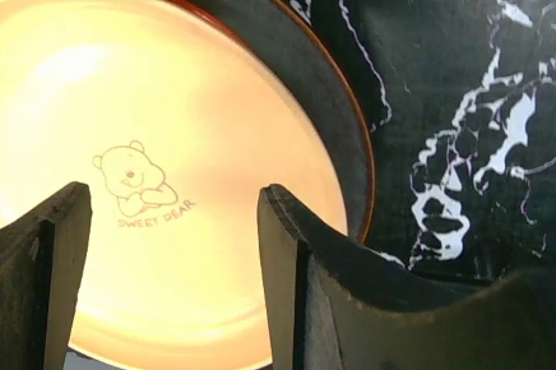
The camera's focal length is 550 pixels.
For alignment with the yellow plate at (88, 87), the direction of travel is left.
